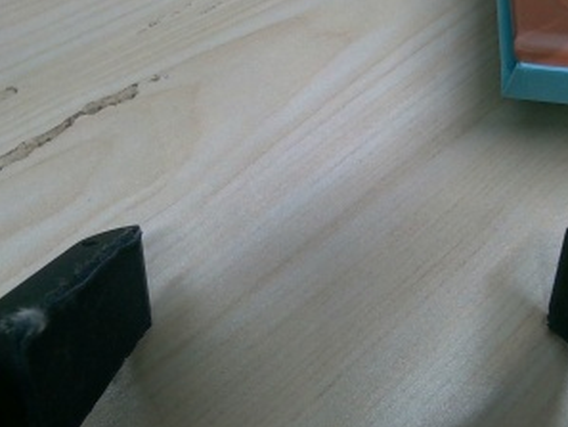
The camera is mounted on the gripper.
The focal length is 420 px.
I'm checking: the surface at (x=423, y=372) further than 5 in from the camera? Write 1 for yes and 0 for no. 0
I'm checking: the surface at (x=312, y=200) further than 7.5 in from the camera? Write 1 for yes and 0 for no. 0
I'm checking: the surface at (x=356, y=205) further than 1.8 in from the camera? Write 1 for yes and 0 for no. 1
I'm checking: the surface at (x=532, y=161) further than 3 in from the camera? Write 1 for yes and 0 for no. 1
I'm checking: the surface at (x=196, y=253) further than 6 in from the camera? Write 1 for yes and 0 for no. 0
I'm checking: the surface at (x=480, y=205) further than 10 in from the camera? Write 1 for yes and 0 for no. 0
